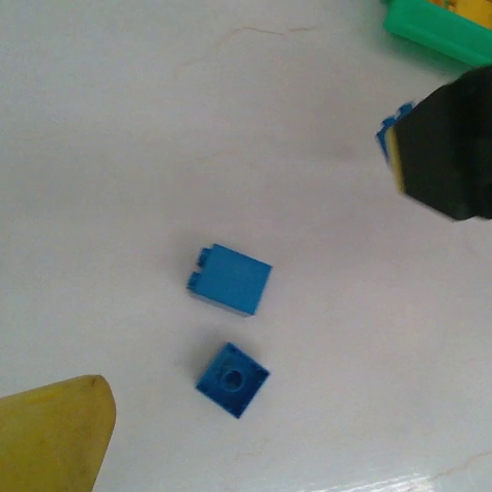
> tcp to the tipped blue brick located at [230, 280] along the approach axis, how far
~0.13 m
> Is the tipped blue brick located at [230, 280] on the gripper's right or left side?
left
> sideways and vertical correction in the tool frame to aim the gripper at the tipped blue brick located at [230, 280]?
0.05 m to the left; 0.05 m down
